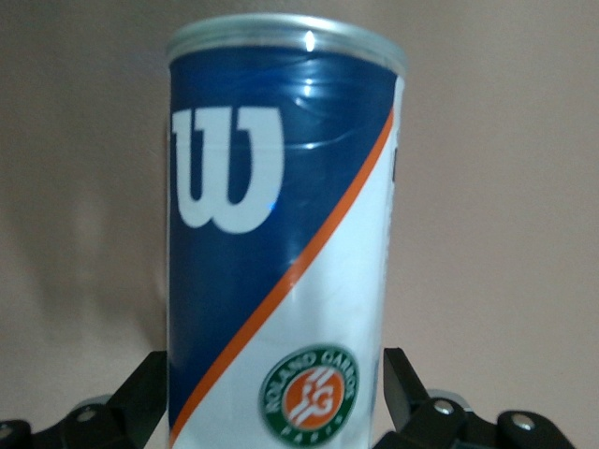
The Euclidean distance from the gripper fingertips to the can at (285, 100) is 0.118 m.
